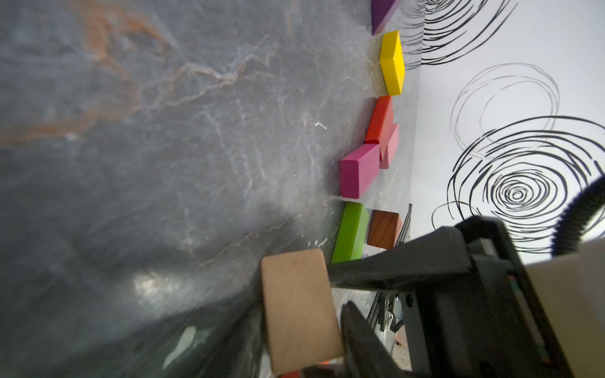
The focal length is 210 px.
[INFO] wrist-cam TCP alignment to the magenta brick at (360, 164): Right by 4 centimetres / up by 3 centimetres.
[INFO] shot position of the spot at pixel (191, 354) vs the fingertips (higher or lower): Lower.
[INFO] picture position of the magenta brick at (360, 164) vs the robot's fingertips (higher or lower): Higher.
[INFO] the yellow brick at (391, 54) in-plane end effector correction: Right by 9 centimetres / up by 11 centimetres.
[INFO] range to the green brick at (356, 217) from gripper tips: 9 centimetres.
